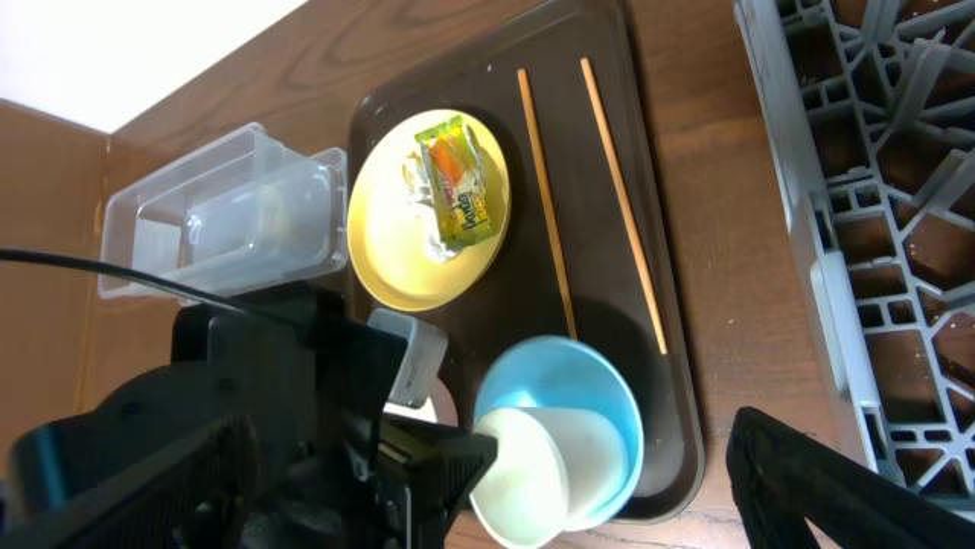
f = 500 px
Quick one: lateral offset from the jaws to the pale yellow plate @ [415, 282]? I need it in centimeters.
Left 6.5 cm.

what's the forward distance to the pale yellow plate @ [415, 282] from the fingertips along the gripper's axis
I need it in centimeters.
34.2 cm.

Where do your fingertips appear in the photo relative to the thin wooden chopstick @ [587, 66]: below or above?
Below.

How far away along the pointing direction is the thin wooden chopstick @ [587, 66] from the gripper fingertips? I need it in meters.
0.355 m.

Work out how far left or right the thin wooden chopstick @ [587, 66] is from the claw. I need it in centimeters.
Right 8.1 cm.

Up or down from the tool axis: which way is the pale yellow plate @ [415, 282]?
Down.

